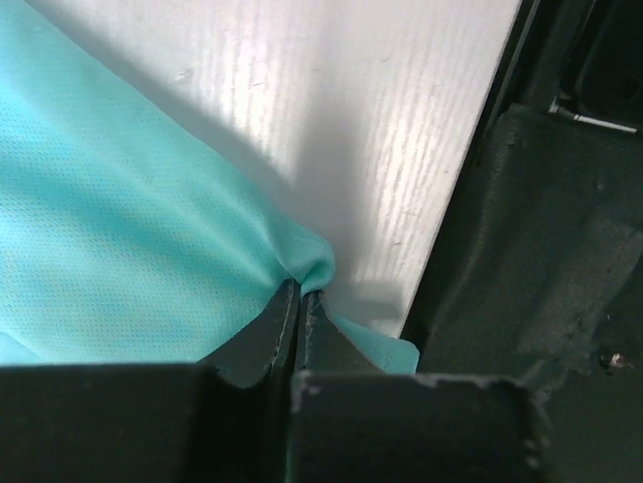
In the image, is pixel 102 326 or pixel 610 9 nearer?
pixel 610 9

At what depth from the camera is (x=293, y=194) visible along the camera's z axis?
0.464 ft

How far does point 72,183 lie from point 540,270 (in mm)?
166

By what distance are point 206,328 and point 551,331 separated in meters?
0.14

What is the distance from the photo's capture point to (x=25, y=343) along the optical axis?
0.484 ft

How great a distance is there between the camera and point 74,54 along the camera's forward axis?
4.69 inches

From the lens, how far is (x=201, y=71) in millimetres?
125

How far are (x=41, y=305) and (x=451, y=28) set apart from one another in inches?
6.43

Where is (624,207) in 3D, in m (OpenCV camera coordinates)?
(0.104, -0.012, 0.139)

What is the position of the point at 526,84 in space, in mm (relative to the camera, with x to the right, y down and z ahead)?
(63, -48, 125)

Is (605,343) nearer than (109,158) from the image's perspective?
No

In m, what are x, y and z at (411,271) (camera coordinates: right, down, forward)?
(0.034, 0.011, 0.153)

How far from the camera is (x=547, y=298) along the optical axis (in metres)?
0.16

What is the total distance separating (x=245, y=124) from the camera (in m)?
0.13

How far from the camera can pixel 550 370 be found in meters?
0.17

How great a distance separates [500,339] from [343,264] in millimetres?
73

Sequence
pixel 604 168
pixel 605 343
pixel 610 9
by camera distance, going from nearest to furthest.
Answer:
1. pixel 610 9
2. pixel 604 168
3. pixel 605 343

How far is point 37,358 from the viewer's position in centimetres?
15.4

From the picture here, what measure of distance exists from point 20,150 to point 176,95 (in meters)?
0.05

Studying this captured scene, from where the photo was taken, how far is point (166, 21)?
0.12m

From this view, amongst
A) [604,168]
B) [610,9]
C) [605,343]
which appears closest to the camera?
[610,9]

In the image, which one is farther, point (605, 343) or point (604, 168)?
point (605, 343)
